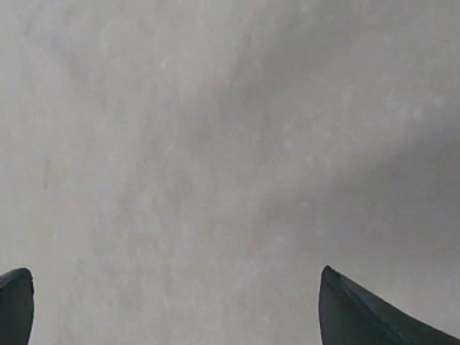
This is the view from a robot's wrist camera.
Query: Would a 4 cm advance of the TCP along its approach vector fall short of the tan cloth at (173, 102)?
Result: Yep.
